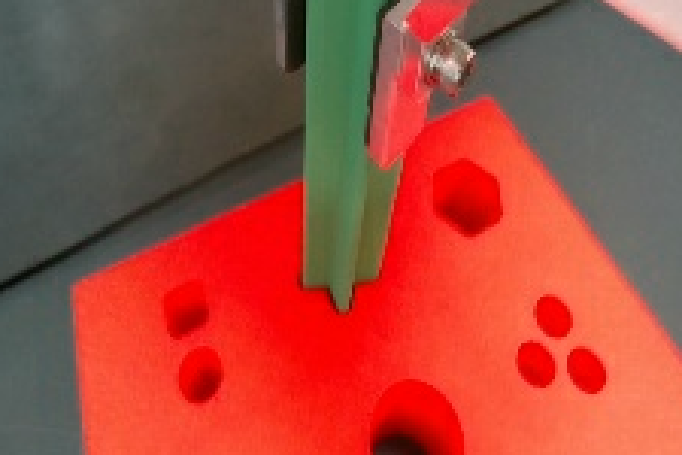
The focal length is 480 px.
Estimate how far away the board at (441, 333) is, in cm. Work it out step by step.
Actual span ≈ 25.2 cm
Edges: (77, 333), (668, 333)
Apparent span = 668 - 77 = 591 px
Depth = focal length · actual span / apparent span = 480 · 25.2 / 591 = 20.5 cm
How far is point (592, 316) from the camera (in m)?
0.202
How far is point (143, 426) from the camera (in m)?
0.185
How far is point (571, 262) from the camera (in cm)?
21.5
